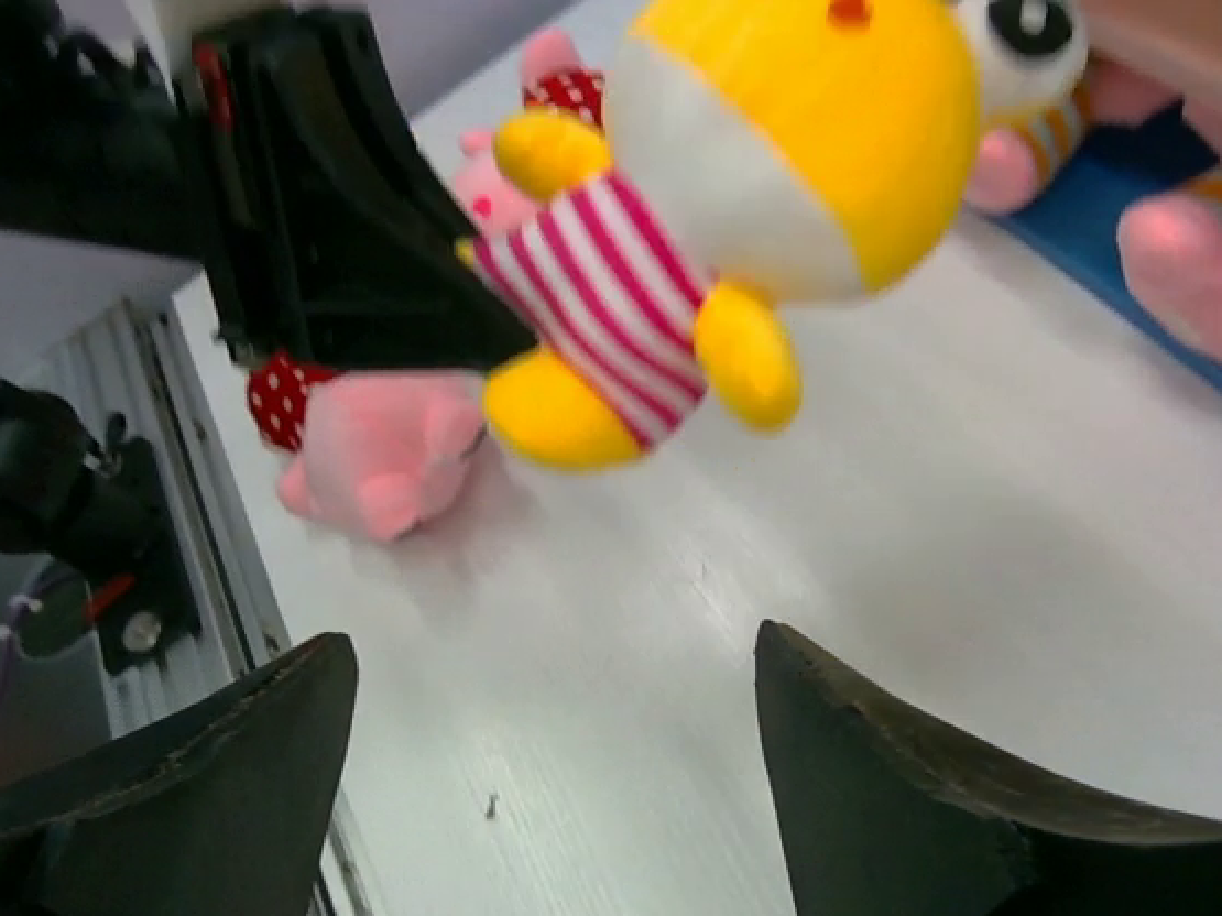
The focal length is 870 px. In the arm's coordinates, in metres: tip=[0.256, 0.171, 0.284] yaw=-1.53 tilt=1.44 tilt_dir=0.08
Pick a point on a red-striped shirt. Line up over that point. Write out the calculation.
Red-striped shirt: pixel (591, 274)
Spot straight below the gripper: (775, 899)
Gap right in the picture ≈ -0.004 m
Gap up in the picture ≈ 0.138 m
Picture right, in the arm's axes = (cos(yaw), sin(yaw)) = (cos(-1.53), sin(-1.53)) = (0.041, -0.999)
Picture up, in the arm's axes = (-sin(yaw), cos(yaw)) = (0.999, 0.041)
Move = gap right × picture right + gap up × picture up = -0.004 × (0.041, -0.999) + 0.138 × (0.999, 0.041) = (0.138, 0.010) m
Target = tip + move = (0.256, 0.171) + (0.138, 0.010) = (0.394, 0.181) m
Distance to move = √(0.138² + 0.010²) = 0.138 m
Lined up already (within 0.02 m)? 0.138 ≥ 0.02, so no
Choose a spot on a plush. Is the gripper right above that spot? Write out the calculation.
Plush: pixel (390, 441)
Spot straight below the gripper: (775, 899)
Gap right in the picture ≈ -0.165 m
Gap up in the picture ≈ 0.228 m
Picture right, in the arm's axes = (cos(yaw), sin(yaw)) = (cos(-1.53), sin(-1.53)) = (0.041, -0.999)
Picture up, in the arm's axes = (-sin(yaw), cos(yaw)) = (0.999, 0.041)
Move = gap right × picture right + gap up × picture up = -0.165 × (0.041, -0.999) + 0.228 × (0.999, 0.041) = (0.221, 0.174) m
Target = tip + move = (0.256, 0.171) + (0.221, 0.174) = (0.477, 0.345) m
Distance to move = √(0.221² + 0.174²) = 0.281 m
Lined up (within 0.02 m)? 0.281 ≥ 0.02, so no
